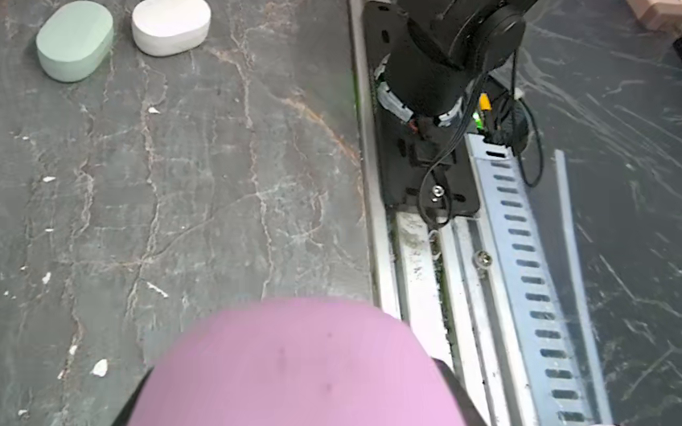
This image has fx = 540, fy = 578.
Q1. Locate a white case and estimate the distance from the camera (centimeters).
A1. [170, 22], 38 cm

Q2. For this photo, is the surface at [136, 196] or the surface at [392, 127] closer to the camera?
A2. surface at [136, 196]

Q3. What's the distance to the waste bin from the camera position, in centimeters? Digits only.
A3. Not in view

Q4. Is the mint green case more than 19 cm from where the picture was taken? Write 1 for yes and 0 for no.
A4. 1

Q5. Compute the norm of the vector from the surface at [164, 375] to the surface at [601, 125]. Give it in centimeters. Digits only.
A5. 50

